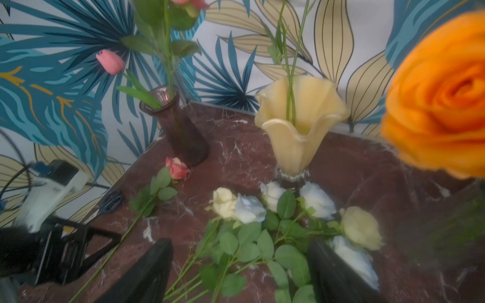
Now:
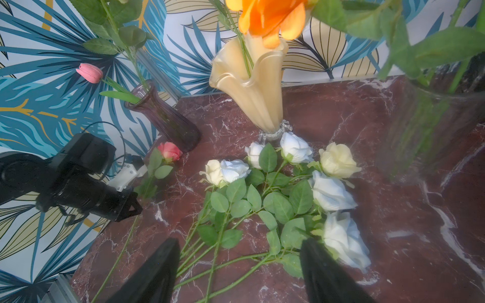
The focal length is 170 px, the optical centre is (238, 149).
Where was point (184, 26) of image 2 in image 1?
[219, 38]
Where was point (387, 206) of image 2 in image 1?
[404, 290]
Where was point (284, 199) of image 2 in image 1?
[302, 257]
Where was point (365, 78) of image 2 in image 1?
[385, 143]
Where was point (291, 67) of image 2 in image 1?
hidden
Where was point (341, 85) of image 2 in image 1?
[362, 144]
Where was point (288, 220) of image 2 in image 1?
[304, 284]
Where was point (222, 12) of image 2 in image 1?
[279, 47]
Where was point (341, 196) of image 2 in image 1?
[367, 274]
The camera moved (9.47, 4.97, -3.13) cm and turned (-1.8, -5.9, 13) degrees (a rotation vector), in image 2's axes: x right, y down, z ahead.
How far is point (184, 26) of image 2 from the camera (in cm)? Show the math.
Match in image 1: (219, 38)
Lens distortion: small, but non-square pixels can throw off triangulation
Estimated depth ≈ 53.9 cm
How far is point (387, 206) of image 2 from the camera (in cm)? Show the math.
Match in image 1: (404, 290)
Lens distortion: small, but non-square pixels can throw off triangulation
Estimated depth ≈ 29.2 cm
